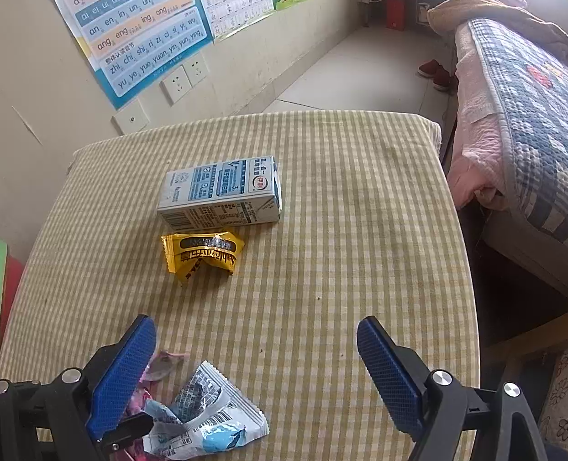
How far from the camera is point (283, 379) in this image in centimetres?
18.7

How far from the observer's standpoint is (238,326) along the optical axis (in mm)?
213

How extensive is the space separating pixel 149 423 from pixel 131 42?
754 mm

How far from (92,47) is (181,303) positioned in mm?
617

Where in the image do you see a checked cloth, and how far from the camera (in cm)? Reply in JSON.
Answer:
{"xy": [347, 220], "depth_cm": 25.5}

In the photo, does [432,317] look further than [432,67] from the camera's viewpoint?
No

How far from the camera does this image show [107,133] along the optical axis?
0.567m

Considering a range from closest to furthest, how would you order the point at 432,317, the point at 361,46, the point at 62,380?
the point at 62,380, the point at 432,317, the point at 361,46

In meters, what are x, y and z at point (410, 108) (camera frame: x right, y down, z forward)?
(0.560, -0.534, 1.054)

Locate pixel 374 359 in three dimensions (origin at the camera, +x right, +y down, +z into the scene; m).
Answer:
(0.035, 0.048, 0.093)

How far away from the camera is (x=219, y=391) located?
17.8 cm

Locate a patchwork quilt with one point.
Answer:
[547, 120]

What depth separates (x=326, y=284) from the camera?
0.736ft

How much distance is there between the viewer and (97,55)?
17.40 inches

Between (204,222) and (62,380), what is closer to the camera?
(62,380)

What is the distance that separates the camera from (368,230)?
0.809 ft

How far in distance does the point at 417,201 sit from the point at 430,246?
0.167 ft

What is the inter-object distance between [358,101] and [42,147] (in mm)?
1149

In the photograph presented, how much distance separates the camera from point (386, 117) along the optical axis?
0.327 meters
